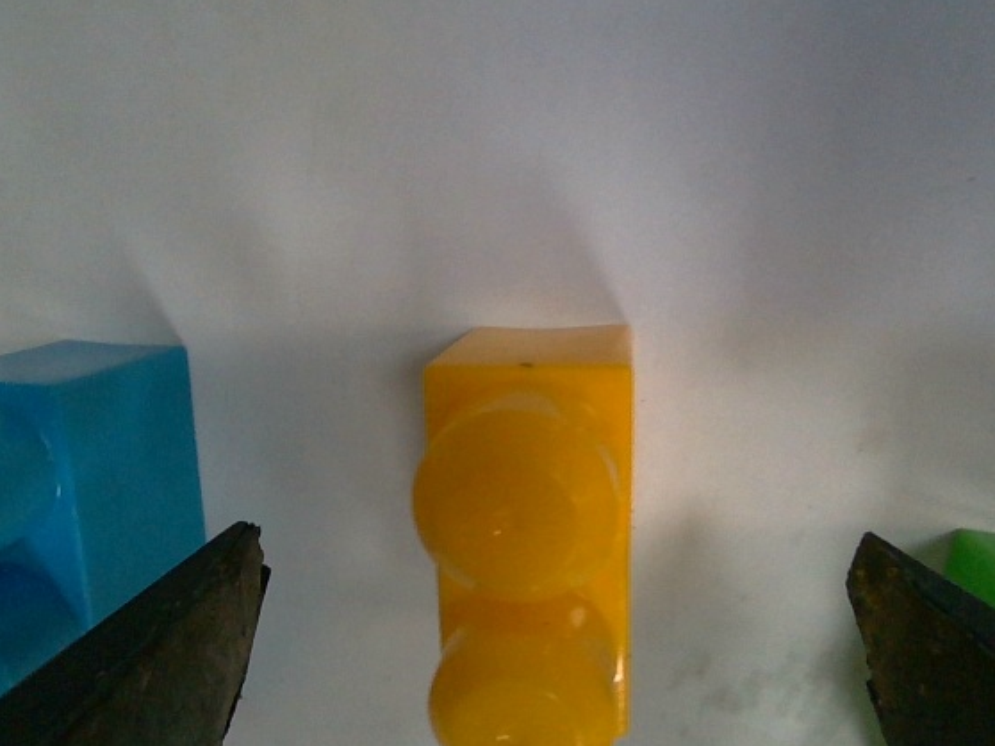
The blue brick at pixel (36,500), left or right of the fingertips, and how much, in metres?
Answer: Best guess: 0.089 m left.
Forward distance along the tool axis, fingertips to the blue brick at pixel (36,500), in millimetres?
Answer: 22 mm more.
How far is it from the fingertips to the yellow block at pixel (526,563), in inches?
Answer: 0.3 in away.
